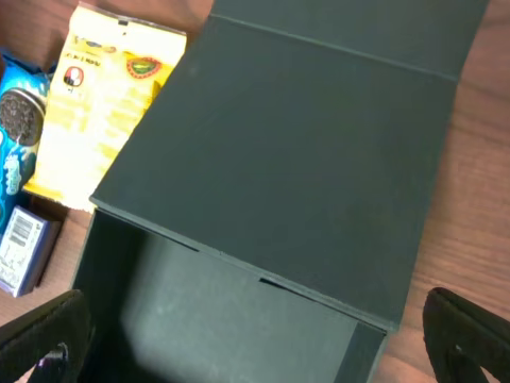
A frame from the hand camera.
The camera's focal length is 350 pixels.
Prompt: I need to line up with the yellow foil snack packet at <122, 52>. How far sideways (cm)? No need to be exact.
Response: Around 11 centimetres to the left.

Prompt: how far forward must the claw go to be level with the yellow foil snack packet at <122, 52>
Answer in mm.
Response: About 230 millimetres, forward only.

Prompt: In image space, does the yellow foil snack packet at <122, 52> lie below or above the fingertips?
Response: The yellow foil snack packet at <122, 52> appears above the fingertips in the picture.

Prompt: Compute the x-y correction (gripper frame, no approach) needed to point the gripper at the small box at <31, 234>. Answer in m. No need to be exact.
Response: Shift 0.20 metres to the left and 0.09 metres down.

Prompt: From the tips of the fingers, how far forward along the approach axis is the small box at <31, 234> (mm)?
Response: 189 millimetres.

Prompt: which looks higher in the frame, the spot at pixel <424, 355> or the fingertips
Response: The fingertips are higher in the frame.

